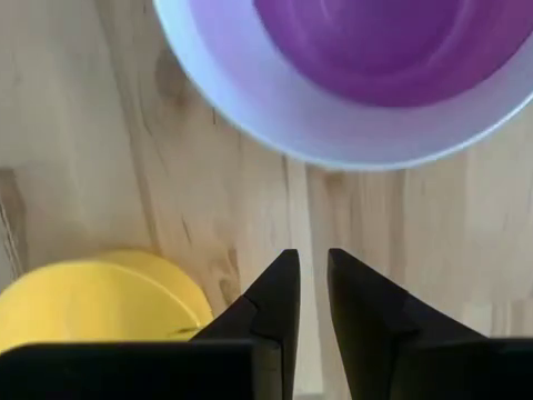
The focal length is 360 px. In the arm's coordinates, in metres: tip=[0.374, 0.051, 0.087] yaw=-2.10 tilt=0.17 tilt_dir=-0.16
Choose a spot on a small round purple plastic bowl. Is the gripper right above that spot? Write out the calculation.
Small round purple plastic bowl: pixel (356, 103)
Going straight down, the gripper lands at: (308, 200)
Gap right in the image ≈ 0.022 m
Gap up in the image ≈ 0.051 m
Image right, in the arm's axes = (cos(yaw), sin(yaw)) = (cos(-2.10), sin(-2.10)) = (-0.505, -0.863)
Image up, in the arm's axes = (-sin(yaw), cos(yaw)) = (0.863, -0.505)
Move = gap right × image right + gap up × image up = 0.022 × (-0.505, -0.863) + 0.051 × (0.863, -0.505) = (0.033, -0.045) m
Target = tip + move = (0.374, 0.051) + (0.033, -0.045) = (0.407, 0.006) m
Length of the move = √(0.033² + (-0.045)²) = 0.056 m
Lined up (within 0.02 m)? 0.056 ≥ 0.02, so no
